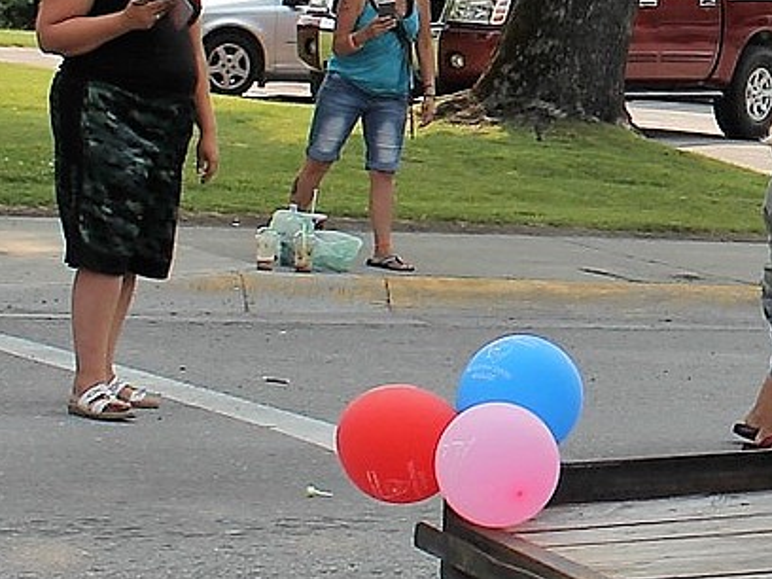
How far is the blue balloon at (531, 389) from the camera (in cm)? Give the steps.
Edge pixels: (463, 367), (584, 404)
True size: about 28.6 cm
Size in pixels = sqrt((584 - 463)^2 + (404 - 367)^2) = 127 px
Focal length: about 2560 px
Distance = focal length * true size / size in pixels = 2560 * 28.6 / 127 = 576.5 cm
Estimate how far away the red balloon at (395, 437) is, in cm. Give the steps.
Edge pixels: (337, 420), (452, 419)
True size: about 24.7 cm
Size in pixels = sqrt((452 - 337)^2 + (420 - 419)^2) = 115 px
Distance = focal length * true size / size in pixels = 2560 * 24.7 / 115 = 549.8 cm
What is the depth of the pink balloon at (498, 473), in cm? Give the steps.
Edge pixels: (497, 403), (497, 530)
True size: about 26.1 cm
Size in pixels = 530 - 403 = 127 px
Distance = focal length * true size / size in pixels = 2560 * 26.1 / 127 = 526.1 cm
